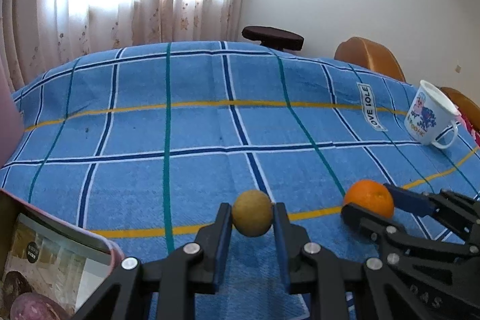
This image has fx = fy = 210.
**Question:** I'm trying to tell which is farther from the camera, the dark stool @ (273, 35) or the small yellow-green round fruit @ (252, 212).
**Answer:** the dark stool

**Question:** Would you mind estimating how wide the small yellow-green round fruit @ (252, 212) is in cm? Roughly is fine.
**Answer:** ~2 cm

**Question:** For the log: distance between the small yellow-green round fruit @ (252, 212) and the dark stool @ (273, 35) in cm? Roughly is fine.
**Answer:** ~191 cm

